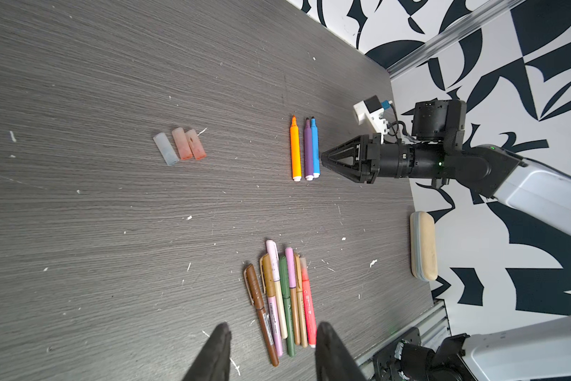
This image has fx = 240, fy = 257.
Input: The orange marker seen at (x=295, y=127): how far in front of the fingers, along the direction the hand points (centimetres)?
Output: 40
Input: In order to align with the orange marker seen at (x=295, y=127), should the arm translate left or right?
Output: right
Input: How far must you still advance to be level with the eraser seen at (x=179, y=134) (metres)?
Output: 0.25
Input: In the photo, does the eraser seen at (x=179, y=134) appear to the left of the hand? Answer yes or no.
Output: yes
